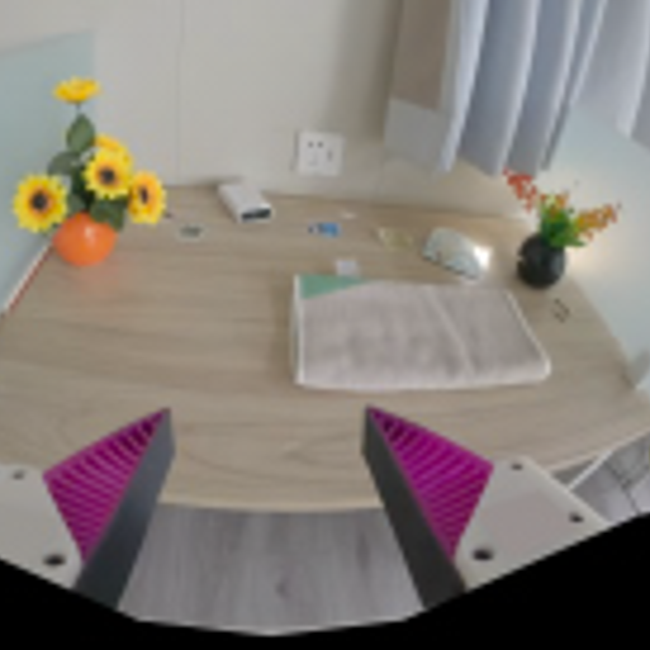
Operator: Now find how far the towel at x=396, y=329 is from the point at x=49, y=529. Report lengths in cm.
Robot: 51.0 centimetres
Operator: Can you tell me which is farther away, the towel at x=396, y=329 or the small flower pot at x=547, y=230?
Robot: the small flower pot
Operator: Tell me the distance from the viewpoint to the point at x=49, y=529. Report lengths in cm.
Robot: 6.8 centimetres
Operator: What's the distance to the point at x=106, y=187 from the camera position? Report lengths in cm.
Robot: 41.8 centimetres
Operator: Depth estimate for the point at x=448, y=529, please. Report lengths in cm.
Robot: 8.5 centimetres
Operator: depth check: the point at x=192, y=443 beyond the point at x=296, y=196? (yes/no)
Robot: no
